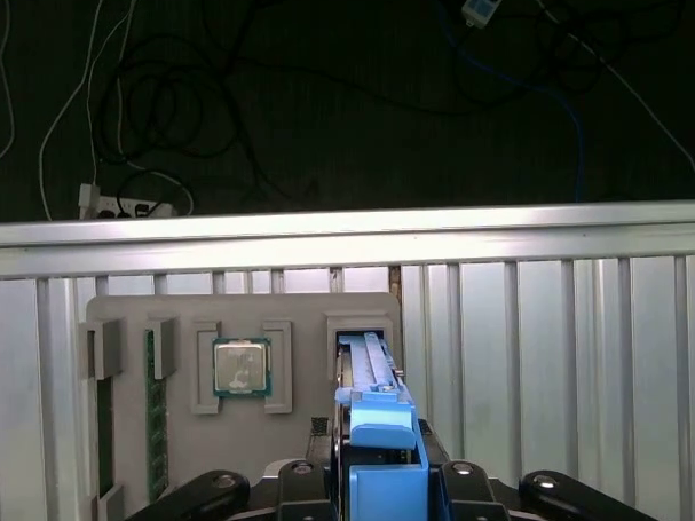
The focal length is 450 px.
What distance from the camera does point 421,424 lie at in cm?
14.8

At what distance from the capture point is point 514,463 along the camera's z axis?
0.31m

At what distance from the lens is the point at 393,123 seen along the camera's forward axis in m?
1.13

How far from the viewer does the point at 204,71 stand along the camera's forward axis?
1131 mm

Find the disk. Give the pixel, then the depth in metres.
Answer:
(379, 433), 0.127 metres

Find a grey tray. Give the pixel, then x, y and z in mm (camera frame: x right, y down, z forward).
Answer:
(302,316), at (-29, 37, 299)

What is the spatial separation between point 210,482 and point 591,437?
0.982 ft

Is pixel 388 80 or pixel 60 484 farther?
pixel 388 80

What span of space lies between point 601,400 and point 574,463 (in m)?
0.05

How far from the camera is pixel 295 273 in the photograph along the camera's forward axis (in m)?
0.31

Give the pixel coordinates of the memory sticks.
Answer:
(155, 411)

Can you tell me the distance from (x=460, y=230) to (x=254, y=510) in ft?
0.80

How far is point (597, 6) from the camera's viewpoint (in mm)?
1135

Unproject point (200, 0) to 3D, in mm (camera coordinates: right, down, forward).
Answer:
(-368, -652, 1129)

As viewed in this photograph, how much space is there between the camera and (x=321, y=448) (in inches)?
5.08

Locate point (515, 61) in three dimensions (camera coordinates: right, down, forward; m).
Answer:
(0.424, -0.503, 1.137)

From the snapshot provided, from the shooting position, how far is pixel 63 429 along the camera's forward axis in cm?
30.5

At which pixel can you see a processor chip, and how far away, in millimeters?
(241, 366), 286 millimeters

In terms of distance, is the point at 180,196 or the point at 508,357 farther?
the point at 180,196

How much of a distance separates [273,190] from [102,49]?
56.4cm
